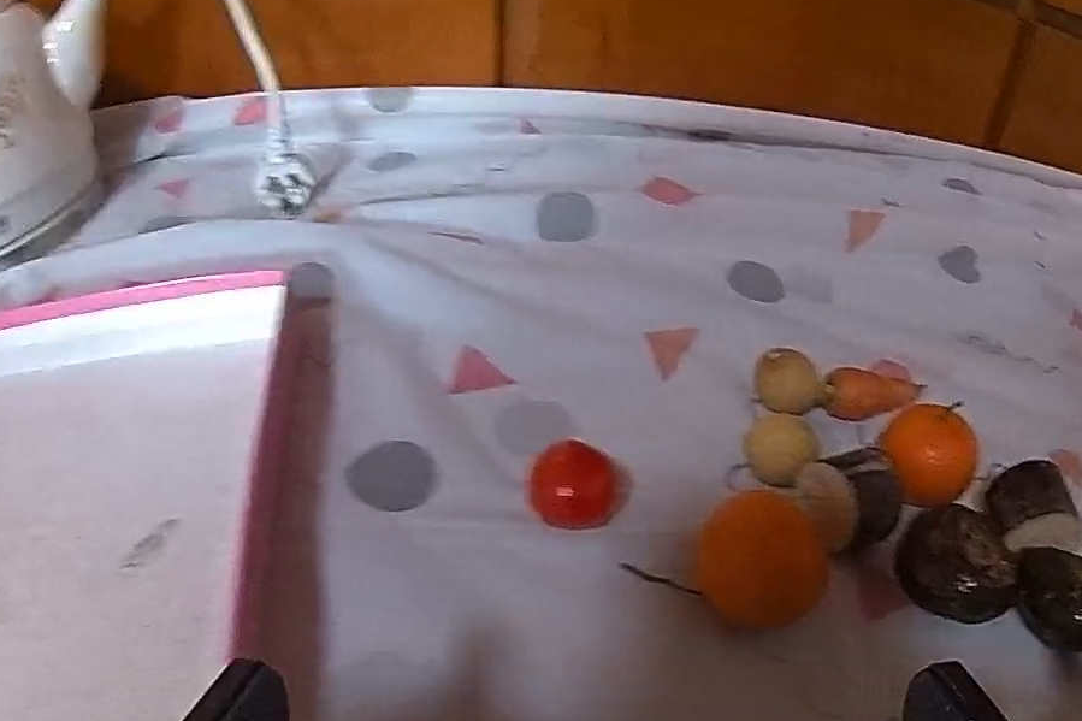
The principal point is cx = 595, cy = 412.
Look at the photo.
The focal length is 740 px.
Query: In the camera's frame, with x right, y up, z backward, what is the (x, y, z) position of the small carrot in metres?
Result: [0.110, 0.021, -0.279]
